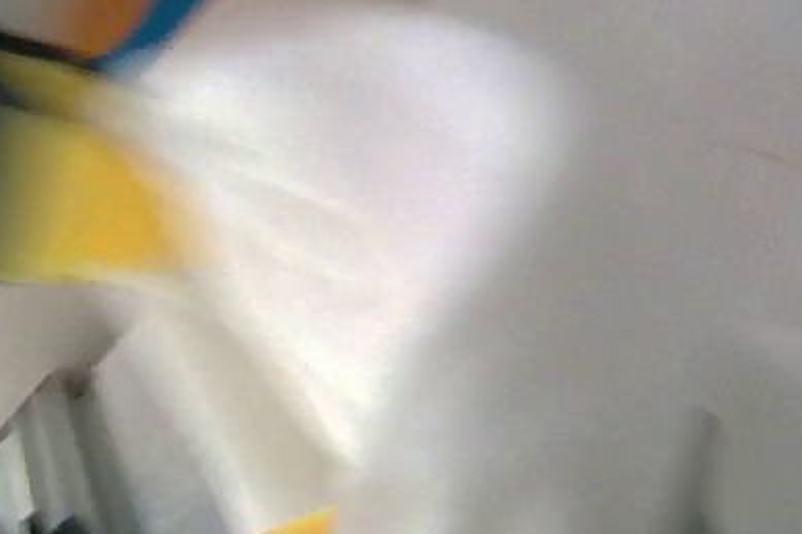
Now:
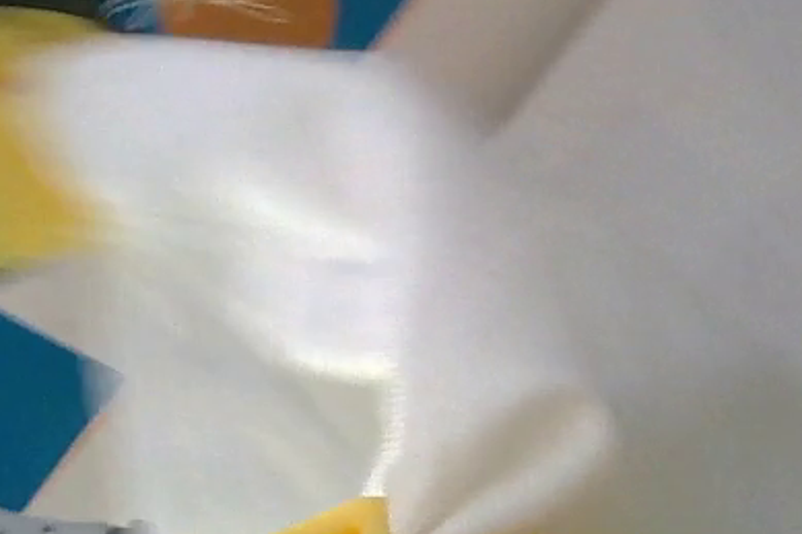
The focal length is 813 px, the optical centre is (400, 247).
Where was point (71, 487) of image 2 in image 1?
out of view
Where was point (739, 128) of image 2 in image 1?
[543, 119]
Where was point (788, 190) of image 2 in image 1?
[581, 179]
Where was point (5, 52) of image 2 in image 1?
moved
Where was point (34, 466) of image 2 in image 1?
out of view
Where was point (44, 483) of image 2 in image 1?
out of view
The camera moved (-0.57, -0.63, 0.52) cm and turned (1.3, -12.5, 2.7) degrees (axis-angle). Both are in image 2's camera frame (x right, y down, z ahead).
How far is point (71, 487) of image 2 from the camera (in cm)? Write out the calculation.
Same point in image 1: out of view, so can't triangulate
Depth ≈ 79.2 cm
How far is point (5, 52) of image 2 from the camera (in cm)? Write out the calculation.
Same point in image 1: it moved, so can't triangulate
Depth ≈ 15.9 cm
